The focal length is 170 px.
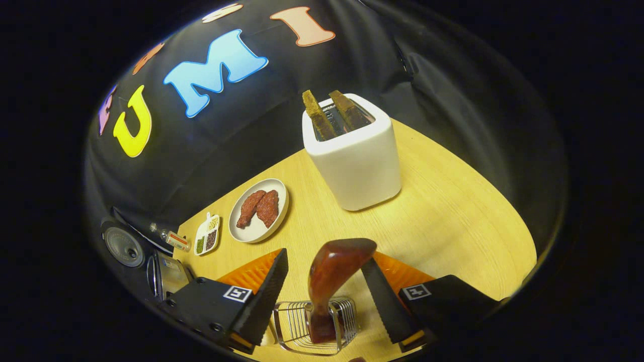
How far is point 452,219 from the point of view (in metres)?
0.187

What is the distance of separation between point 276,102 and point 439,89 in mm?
614

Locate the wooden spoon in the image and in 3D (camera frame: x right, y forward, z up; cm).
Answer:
[332,281], at (0.5, 7.7, -6.3)

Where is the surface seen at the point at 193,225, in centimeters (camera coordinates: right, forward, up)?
(-58.2, 52.2, -21.0)

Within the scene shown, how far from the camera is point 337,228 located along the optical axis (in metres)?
0.272

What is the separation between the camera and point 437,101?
0.415 meters

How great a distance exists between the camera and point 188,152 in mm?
441

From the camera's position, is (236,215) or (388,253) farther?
(236,215)

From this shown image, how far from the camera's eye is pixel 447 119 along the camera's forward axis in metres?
0.429

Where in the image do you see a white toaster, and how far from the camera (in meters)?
(352, 151), 0.177 meters

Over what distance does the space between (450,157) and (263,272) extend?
38.0 centimetres

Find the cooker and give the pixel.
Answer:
(168, 274)

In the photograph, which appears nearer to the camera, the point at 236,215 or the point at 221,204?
the point at 236,215

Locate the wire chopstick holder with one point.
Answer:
[302,327]

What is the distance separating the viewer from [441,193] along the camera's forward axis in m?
0.224

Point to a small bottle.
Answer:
(171, 237)

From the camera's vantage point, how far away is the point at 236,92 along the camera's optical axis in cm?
39.5

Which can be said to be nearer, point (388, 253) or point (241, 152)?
point (388, 253)

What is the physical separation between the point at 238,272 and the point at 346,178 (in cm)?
17.4

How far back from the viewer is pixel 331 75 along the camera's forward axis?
45.6 cm

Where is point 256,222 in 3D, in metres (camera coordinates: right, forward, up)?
(-0.166, 0.365, -0.107)

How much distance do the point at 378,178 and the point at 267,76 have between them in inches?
20.24
